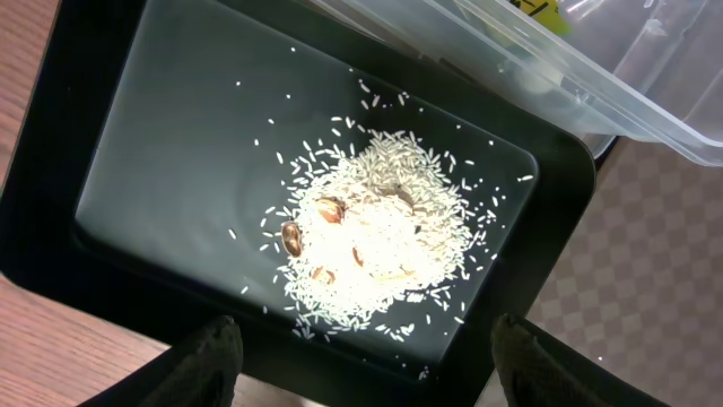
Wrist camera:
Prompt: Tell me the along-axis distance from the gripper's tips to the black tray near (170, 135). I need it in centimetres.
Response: 13.9

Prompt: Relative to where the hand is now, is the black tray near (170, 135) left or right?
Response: left

